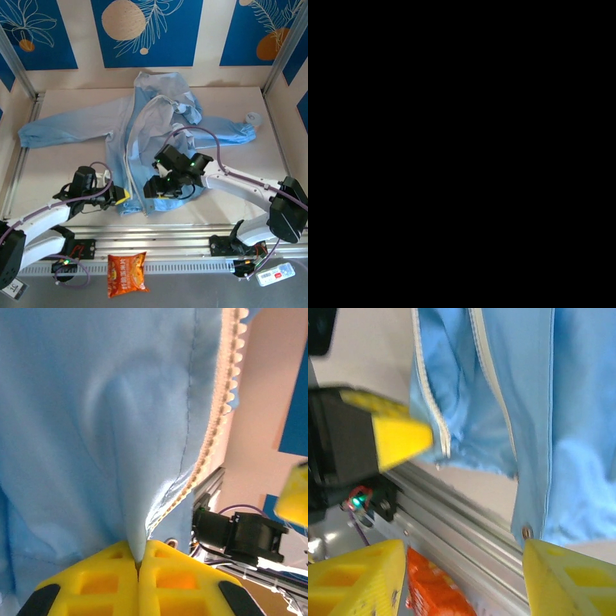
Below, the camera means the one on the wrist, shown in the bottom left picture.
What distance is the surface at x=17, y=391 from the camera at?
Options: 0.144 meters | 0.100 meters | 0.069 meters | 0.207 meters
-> 0.069 meters
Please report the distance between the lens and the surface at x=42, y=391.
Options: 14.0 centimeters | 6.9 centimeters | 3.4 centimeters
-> 6.9 centimeters
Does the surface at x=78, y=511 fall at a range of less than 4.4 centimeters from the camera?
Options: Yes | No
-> No
